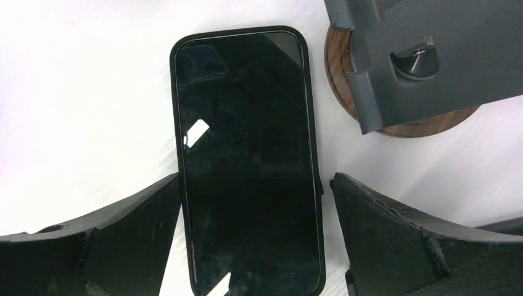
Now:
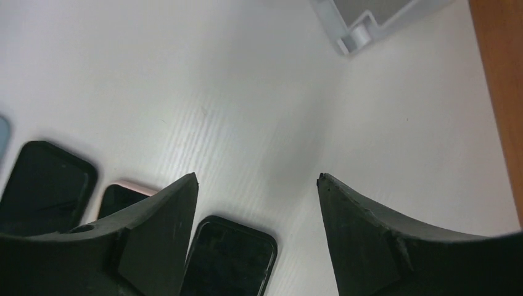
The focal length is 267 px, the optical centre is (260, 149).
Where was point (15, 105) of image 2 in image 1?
out of view
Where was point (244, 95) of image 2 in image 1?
out of view
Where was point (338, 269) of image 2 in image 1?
on the gripper
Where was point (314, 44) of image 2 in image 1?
out of view
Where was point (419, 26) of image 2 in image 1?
out of view
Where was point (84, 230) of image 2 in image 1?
on the gripper
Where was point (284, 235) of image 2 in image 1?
out of view
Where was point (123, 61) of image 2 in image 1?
out of view
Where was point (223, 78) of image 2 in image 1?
out of view
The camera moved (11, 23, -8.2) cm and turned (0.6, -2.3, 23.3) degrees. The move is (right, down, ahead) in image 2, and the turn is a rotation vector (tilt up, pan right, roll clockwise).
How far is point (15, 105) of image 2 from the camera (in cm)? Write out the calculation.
Match in image 1: out of view, so can't triangulate
Estimated depth ≈ 25.2 cm
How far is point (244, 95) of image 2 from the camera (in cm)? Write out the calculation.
Match in image 1: out of view, so can't triangulate
Estimated depth ≈ 23.7 cm
